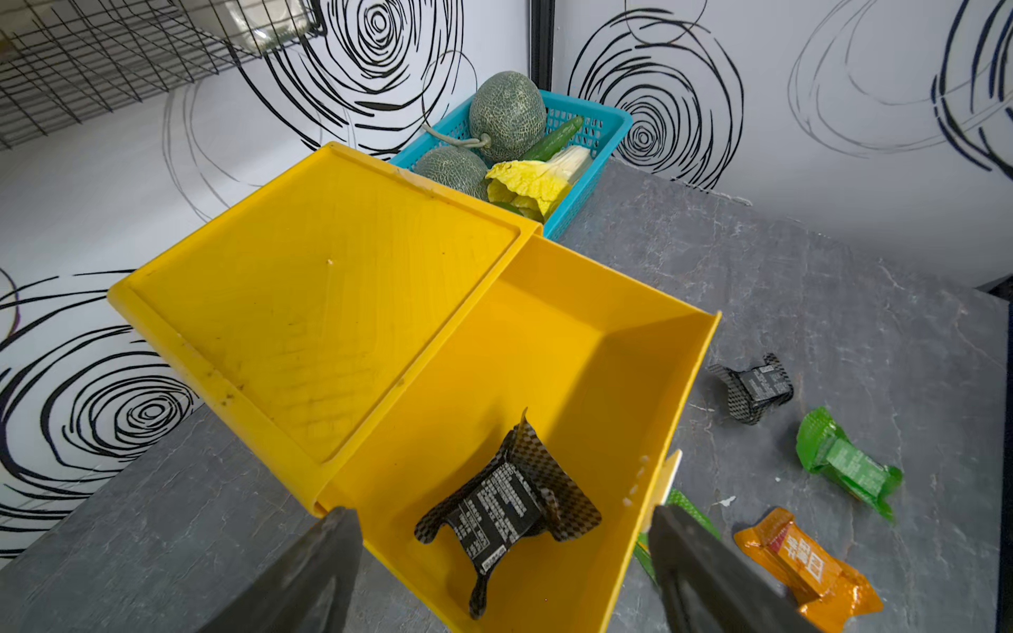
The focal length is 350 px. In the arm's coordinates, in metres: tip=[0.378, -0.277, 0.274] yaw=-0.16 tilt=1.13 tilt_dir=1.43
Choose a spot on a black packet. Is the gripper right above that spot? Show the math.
Black packet: at (507, 507)
Going straight down, the gripper lands at: (514, 565)
Error right in the picture: about -0.003 m
Error up in the picture: about 0.022 m
Picture right, in the arm's axes = (cos(yaw), sin(yaw)) = (cos(-0.16), sin(-0.16)) = (0.987, -0.159)
Picture up, in the arm's axes = (-sin(yaw), cos(yaw)) = (0.159, 0.987)
Move = error right * picture right + error up * picture up = -0.003 * (0.987, -0.159) + 0.022 * (0.159, 0.987) = (0.001, 0.022) m
New position = tip + move = (0.378, -0.277) + (0.001, 0.022) = (0.379, -0.255) m
Distance to move = sqrt(0.001^2 + 0.022^2) = 0.022 m
Lined up (within 0.02 m)? 0.022 >= 0.02, so no
